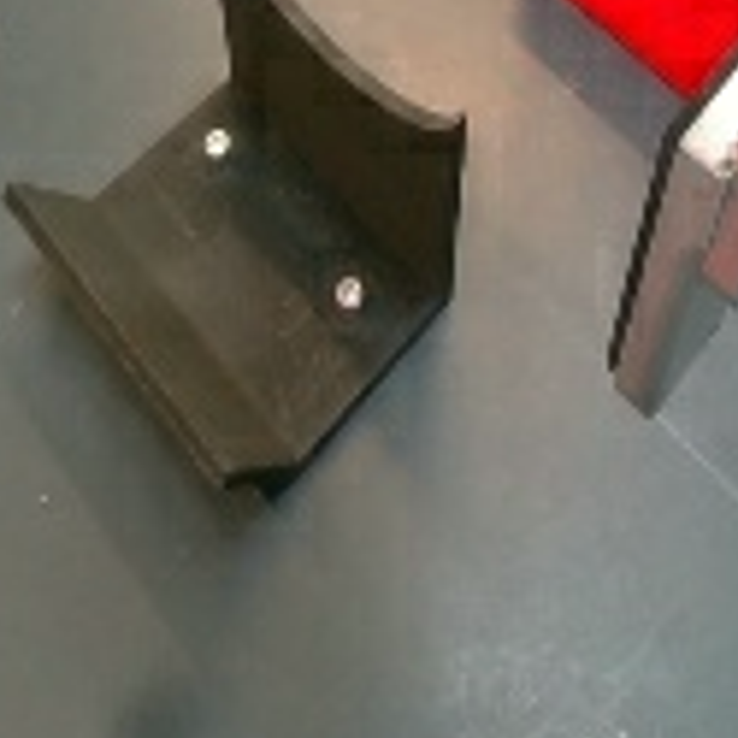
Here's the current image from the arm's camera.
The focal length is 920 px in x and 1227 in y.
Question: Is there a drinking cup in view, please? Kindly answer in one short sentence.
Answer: No, there is no drinking cup in view.

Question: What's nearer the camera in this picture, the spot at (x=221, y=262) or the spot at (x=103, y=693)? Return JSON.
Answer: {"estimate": "spot at (x=103, y=693)"}

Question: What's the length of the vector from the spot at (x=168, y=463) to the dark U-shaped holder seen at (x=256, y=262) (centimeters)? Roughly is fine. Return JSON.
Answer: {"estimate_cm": 6}

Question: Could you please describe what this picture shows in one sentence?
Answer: A dark holder with raised sides and two shiny screw heads sits on a grey surface, with a bright red item and part of a grey object at the right.

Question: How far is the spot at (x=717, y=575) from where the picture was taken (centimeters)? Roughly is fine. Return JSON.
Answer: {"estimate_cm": 30}

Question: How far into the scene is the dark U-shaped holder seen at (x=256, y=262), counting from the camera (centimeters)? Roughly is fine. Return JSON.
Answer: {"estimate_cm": 34}

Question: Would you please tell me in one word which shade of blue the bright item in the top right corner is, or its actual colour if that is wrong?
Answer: Red

